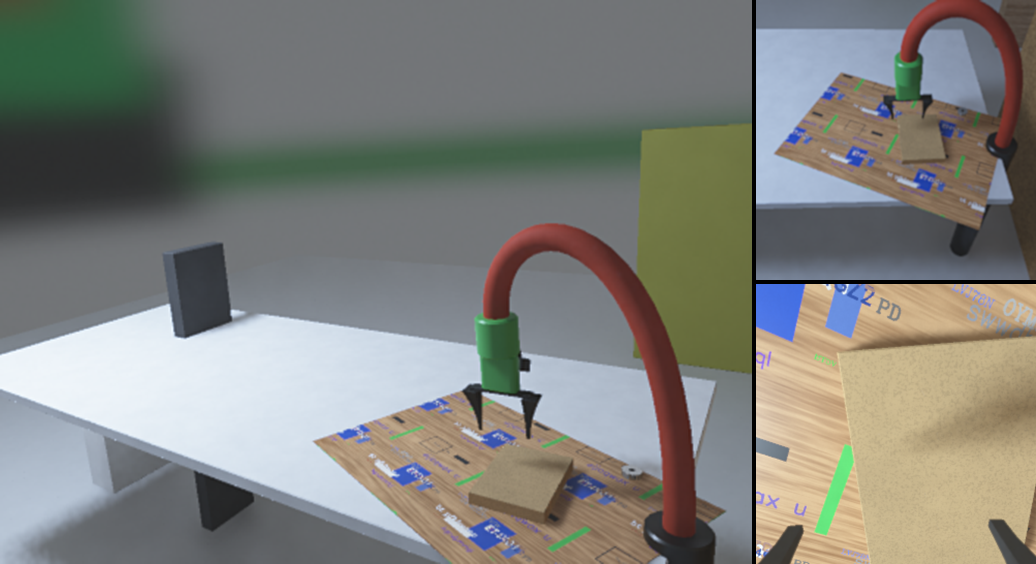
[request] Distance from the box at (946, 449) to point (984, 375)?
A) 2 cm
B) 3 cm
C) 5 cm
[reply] C) 5 cm
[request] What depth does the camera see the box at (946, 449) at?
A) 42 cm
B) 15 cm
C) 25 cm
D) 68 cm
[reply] B) 15 cm
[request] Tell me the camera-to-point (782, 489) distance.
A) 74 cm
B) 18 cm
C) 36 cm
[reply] B) 18 cm
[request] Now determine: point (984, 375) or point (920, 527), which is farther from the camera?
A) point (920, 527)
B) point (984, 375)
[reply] A) point (920, 527)
